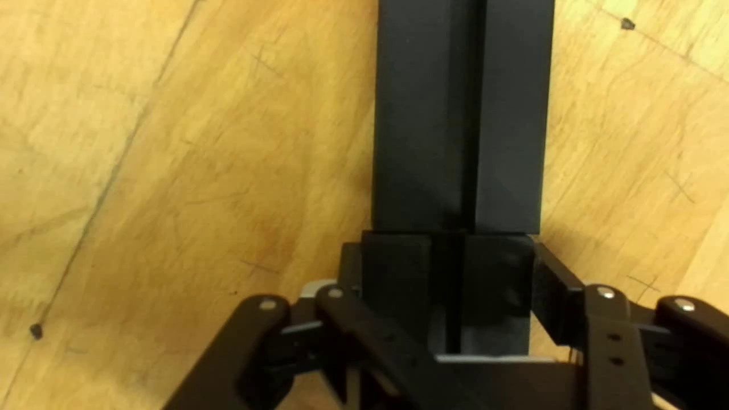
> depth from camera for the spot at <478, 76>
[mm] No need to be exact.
146
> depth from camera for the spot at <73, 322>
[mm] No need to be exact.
162
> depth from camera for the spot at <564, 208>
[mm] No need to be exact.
173
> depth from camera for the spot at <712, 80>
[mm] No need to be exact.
173
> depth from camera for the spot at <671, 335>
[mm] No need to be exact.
111
